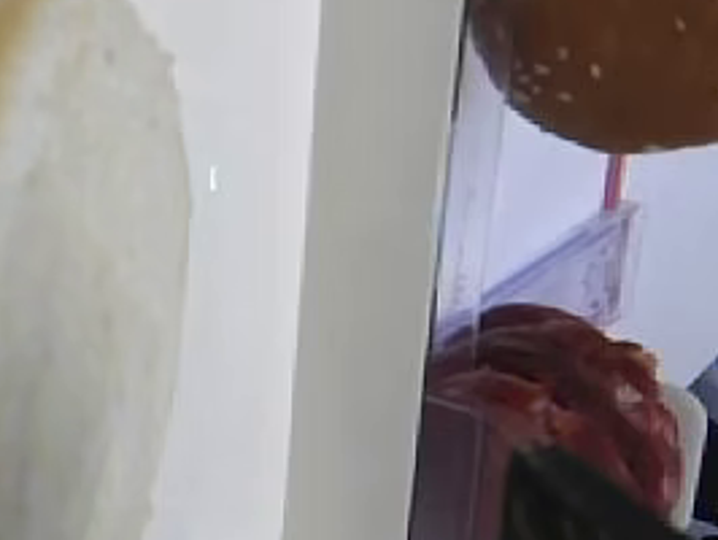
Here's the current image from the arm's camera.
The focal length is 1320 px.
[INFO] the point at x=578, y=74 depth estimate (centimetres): 24.7
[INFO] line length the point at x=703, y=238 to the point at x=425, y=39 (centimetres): 32.5
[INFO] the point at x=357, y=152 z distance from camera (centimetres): 24.9
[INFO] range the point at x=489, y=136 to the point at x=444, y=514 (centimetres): 9.8
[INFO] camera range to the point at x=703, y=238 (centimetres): 54.0
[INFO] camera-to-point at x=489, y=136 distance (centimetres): 33.2
